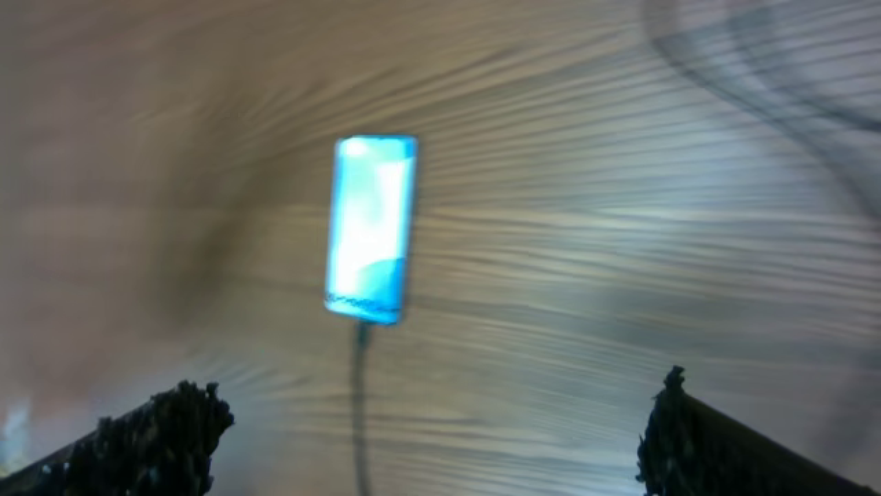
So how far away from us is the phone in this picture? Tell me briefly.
38.0 centimetres, roughly.

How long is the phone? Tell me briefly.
around 16.0 centimetres

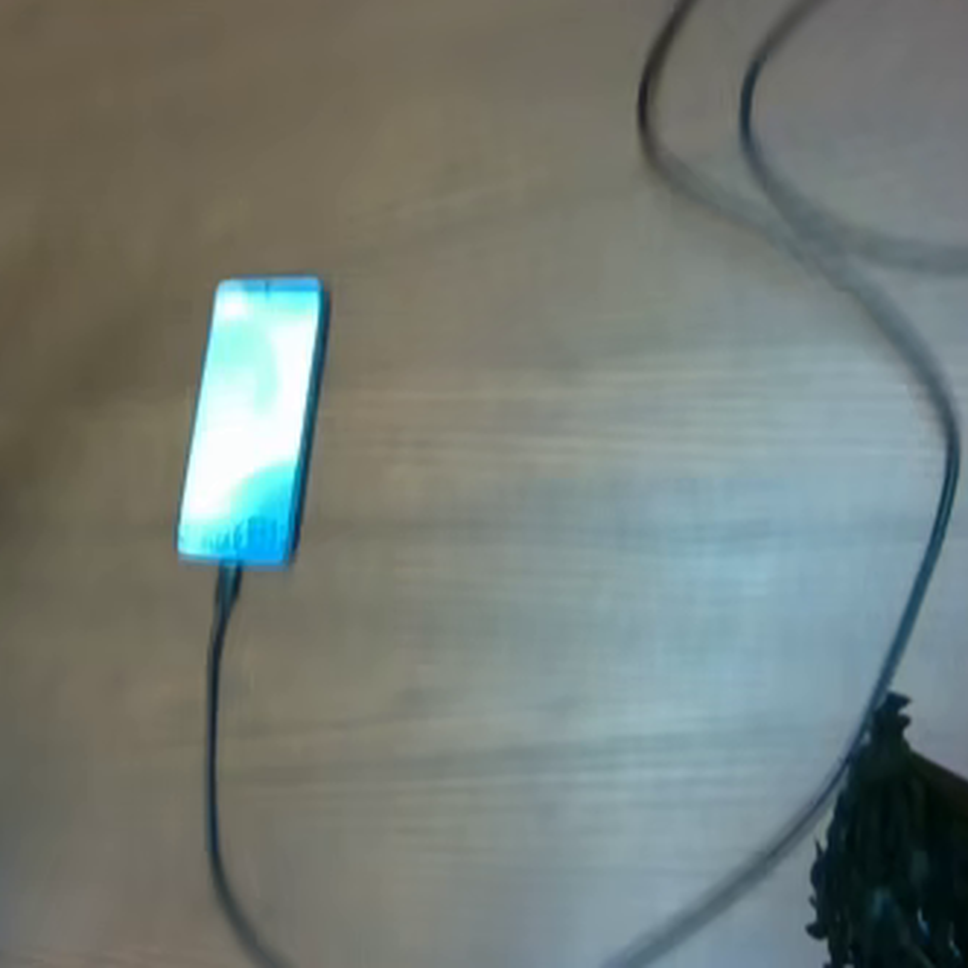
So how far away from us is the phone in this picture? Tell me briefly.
53.8 centimetres, roughly.

